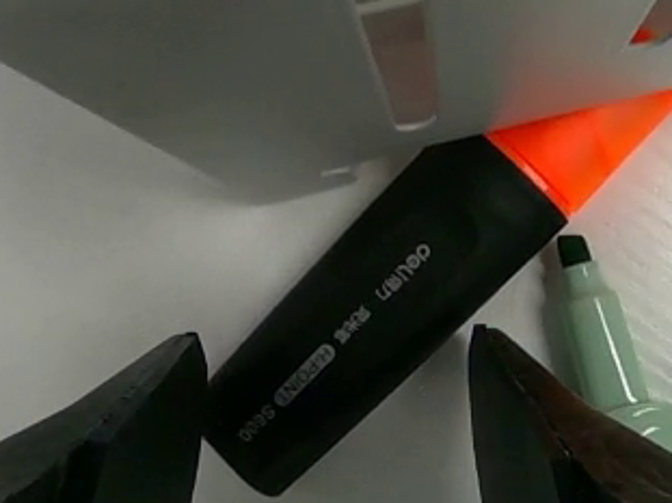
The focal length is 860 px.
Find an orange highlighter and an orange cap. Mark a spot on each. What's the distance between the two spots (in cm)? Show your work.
Orange highlighter: pixel (478, 204), depth: about 14.5 cm
Orange cap: pixel (569, 152), depth: about 14.4 cm
Offset in the image plane: about 1.8 cm
Depth offset = 14.5 - 14.4 = 0.1 cm
Distance = sqrt(offset in the image plane^2 + depth offset^2) = sqrt(1.8^2 + 0.1^2) = 1.8 cm
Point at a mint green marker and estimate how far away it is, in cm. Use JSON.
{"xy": [612, 387], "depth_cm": 15.0}
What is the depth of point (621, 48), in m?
0.107
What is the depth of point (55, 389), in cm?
16.7
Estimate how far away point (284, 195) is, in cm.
15.6
